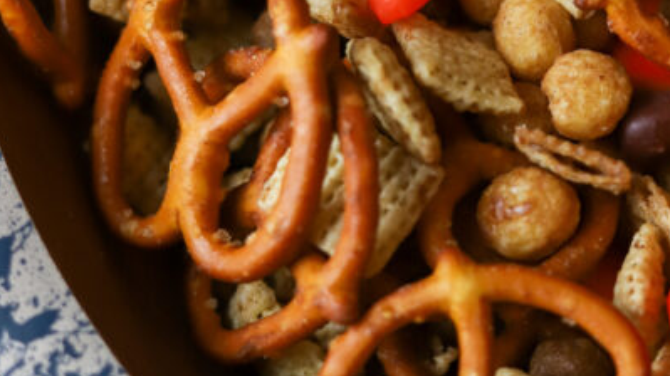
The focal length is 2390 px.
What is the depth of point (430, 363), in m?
0.312
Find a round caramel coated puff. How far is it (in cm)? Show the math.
Pixel: (528, 214)
Edges: (477, 224), (580, 205)
Apparent span = sqrt((580 - 477)^2 + (224 - 205)^2) = 105 px
Physical span ≈ 1.3 cm
Depth = focal length * physical span / apparent span = 2390 * 1.3 / 105 = 29.6 cm
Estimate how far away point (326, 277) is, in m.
0.296
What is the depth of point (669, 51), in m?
0.311
